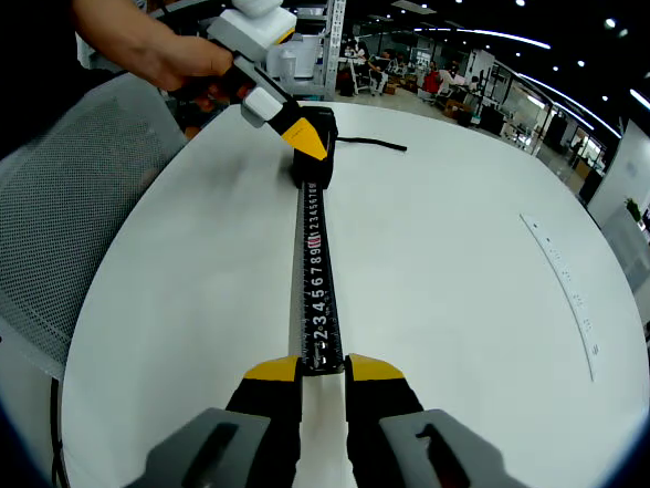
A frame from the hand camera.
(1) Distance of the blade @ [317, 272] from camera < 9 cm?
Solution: No
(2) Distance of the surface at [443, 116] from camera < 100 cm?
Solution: No
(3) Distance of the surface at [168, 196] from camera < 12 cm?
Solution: No
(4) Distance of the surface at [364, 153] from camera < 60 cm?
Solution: Yes
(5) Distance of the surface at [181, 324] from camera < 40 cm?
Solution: Yes
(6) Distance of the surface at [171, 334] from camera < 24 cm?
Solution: Yes
